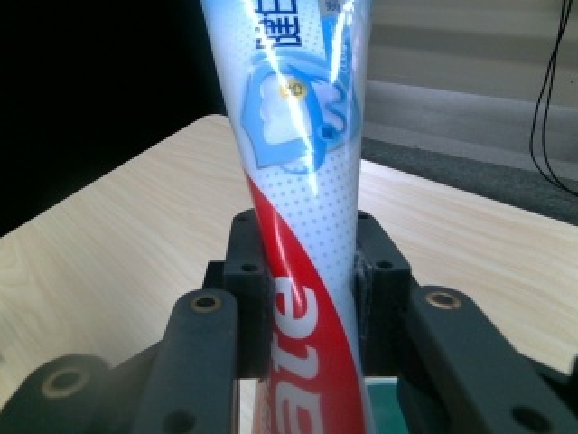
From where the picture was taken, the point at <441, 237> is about 13.9 inches away.
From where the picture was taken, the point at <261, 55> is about 3.2 inches away.
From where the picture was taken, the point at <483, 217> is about 14.2 inches away.
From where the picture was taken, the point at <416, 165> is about 58.4 inches away.
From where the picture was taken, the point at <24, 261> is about 16.5 inches away.
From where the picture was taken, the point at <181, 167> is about 20.1 inches away.
